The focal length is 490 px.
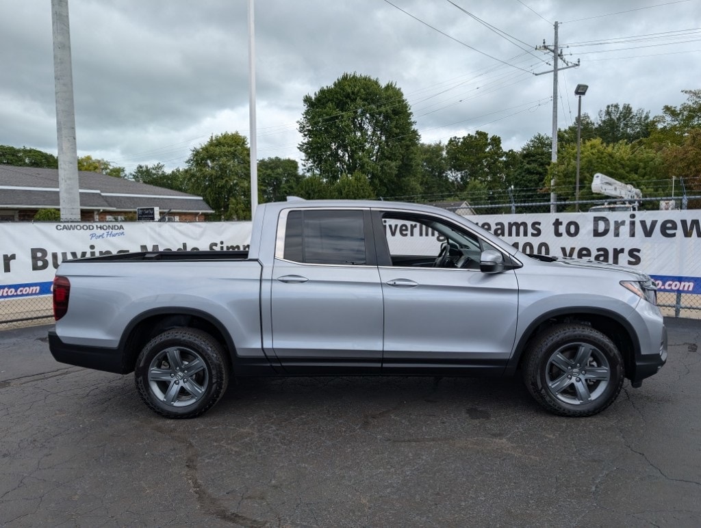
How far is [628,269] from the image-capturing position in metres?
4.46

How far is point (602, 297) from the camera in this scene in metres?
4.04

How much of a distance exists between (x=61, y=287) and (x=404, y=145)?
160 ft

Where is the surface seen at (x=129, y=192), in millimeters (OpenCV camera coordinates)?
(-18256, -5897, 40250)

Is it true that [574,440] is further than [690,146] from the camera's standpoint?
No

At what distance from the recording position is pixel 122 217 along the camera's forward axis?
36219 millimetres

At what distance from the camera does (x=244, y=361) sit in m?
4.14

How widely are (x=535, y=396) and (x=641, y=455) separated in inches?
33.7

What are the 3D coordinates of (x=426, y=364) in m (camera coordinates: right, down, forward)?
(0.64, 0.85, 4.10)

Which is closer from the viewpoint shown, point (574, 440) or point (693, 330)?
point (574, 440)

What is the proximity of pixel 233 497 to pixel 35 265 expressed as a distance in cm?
760

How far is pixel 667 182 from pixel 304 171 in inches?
1372

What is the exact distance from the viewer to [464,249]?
491cm

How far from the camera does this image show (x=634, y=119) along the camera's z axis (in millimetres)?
74875

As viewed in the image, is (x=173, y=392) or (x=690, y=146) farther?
(x=690, y=146)

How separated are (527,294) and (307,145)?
4804cm

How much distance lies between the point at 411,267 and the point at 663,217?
657 cm

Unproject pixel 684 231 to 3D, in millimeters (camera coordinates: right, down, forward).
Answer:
(5655, -551, 8273)

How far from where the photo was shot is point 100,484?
321 cm

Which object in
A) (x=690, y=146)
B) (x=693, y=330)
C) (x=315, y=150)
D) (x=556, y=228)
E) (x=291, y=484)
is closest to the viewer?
(x=291, y=484)

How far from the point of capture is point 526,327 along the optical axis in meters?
4.07

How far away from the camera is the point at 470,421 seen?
13.6ft

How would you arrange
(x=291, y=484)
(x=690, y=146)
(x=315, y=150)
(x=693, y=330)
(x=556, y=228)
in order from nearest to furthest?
(x=291, y=484)
(x=693, y=330)
(x=556, y=228)
(x=690, y=146)
(x=315, y=150)
